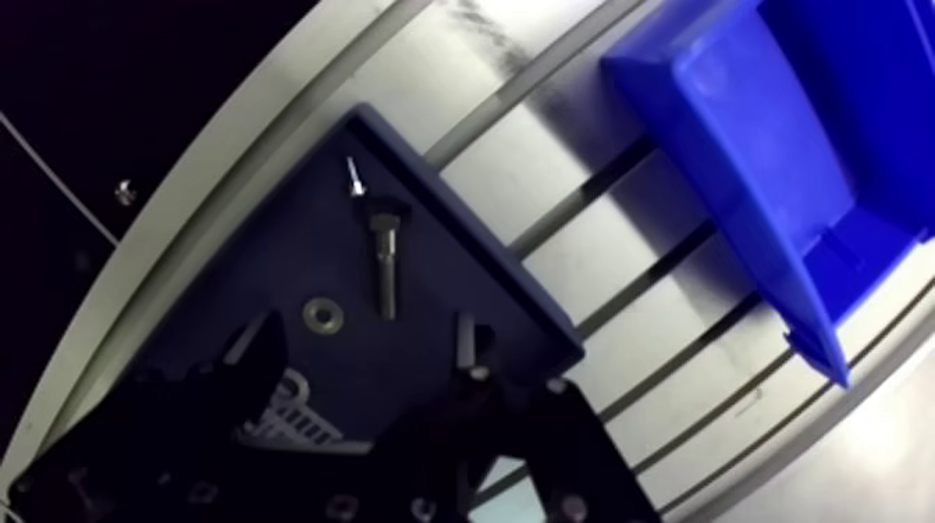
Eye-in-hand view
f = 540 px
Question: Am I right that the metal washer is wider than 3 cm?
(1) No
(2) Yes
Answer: 1

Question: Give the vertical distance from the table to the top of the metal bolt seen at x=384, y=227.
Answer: 2.4 cm.

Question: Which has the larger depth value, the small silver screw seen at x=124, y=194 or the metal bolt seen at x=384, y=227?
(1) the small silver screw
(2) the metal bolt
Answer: 1

